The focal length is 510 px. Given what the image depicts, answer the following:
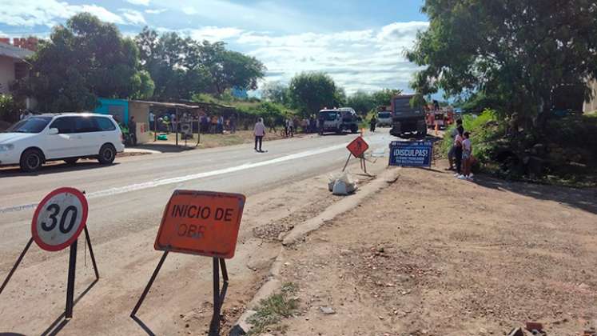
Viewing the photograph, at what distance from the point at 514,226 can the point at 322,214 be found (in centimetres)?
317

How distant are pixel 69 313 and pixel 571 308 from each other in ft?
15.1

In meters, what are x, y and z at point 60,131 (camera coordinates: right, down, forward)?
(-7.70, -1.18, 16.45)

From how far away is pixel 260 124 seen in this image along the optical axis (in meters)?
24.9

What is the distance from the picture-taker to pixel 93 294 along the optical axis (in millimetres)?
5242

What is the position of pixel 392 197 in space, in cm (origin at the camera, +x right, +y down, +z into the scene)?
(200, 62, 1077)

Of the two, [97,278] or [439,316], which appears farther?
[97,278]

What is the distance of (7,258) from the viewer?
20.6 ft

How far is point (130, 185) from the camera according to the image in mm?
12430

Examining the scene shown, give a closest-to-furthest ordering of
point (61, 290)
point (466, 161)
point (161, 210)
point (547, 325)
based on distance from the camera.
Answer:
point (547, 325), point (61, 290), point (161, 210), point (466, 161)

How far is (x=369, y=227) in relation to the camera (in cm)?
784

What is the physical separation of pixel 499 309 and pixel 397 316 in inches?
38.2

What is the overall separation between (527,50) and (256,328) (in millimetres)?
15048

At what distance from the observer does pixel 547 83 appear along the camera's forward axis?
15992mm

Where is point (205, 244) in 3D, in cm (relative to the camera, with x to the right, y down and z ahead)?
(-85, 70, 466)

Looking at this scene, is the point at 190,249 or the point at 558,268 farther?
the point at 558,268

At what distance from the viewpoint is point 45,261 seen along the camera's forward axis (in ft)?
20.5

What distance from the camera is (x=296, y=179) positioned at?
1412 centimetres

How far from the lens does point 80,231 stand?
471 centimetres

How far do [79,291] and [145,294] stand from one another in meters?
1.01

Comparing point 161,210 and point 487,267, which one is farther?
point 161,210

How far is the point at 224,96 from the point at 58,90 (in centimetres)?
4901

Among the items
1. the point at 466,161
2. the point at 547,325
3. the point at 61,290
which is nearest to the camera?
the point at 547,325
